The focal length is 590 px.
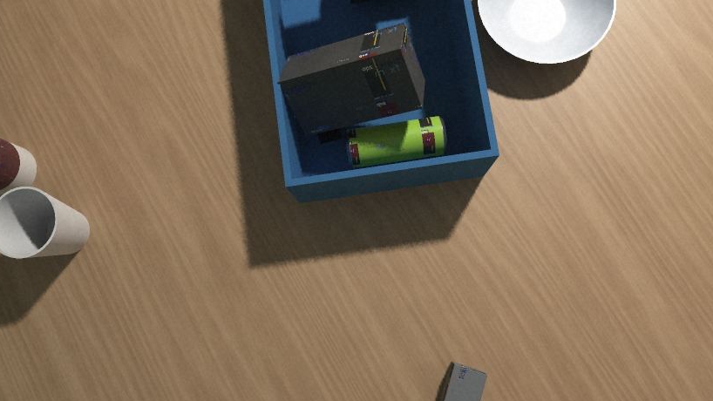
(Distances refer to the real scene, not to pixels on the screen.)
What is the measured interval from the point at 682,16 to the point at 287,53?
0.57m

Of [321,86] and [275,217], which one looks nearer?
[321,86]

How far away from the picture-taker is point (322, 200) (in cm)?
83.0

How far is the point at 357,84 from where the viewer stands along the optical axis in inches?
28.40

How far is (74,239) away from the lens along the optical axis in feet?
2.61

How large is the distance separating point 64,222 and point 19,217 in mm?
81

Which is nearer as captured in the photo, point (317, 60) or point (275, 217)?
point (317, 60)

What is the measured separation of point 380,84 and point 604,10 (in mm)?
349

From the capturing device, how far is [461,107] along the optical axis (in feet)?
2.75

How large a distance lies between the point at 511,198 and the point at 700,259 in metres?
0.26

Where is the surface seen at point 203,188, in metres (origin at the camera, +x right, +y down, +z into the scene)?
(-0.219, -0.017, 0.843)

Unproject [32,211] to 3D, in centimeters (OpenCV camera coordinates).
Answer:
(-44.2, 1.5, 80.2)

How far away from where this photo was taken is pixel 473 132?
2.638 feet

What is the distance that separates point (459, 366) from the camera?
74.4 cm

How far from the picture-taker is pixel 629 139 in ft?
2.70

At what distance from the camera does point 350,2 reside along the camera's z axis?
0.84 meters

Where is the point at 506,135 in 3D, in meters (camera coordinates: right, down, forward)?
(0.212, -0.091, 0.832)

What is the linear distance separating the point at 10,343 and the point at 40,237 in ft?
0.51

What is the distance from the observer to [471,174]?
80.0 centimetres

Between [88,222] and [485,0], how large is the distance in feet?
2.13
